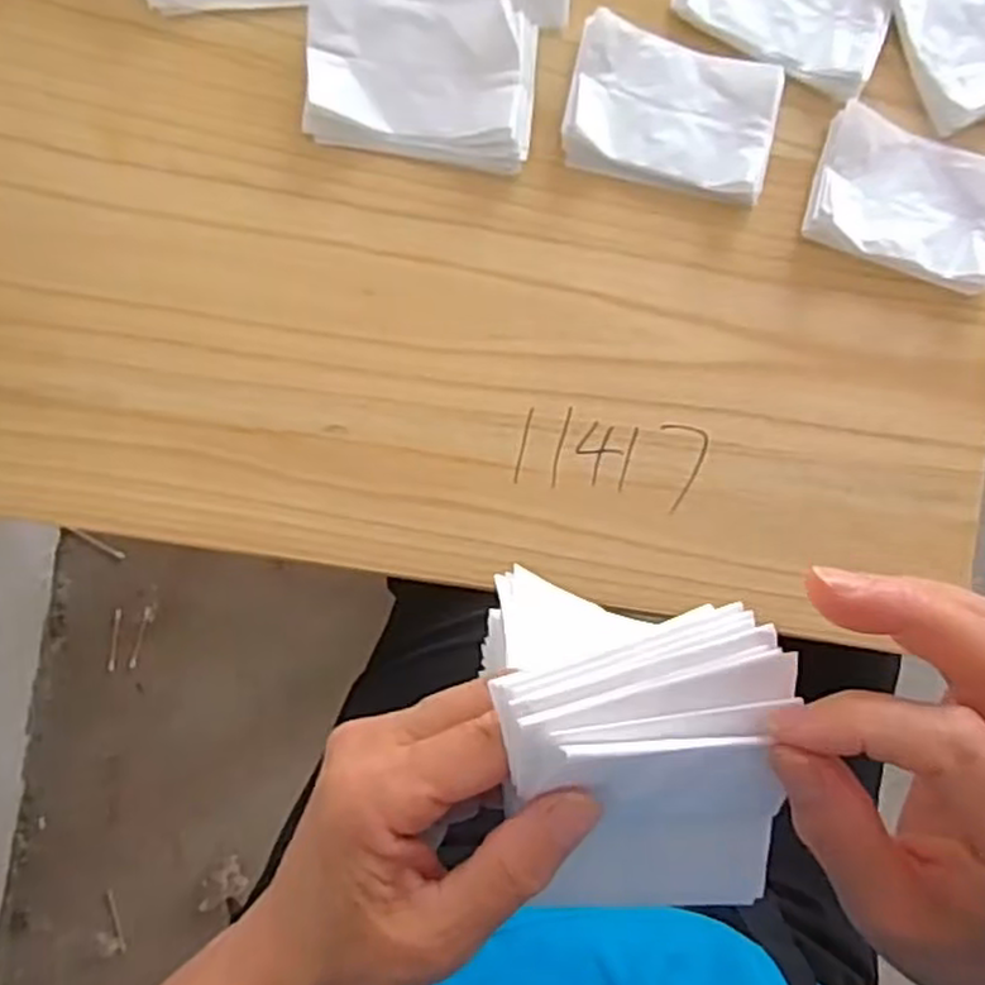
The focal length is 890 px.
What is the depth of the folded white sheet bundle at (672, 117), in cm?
55.4
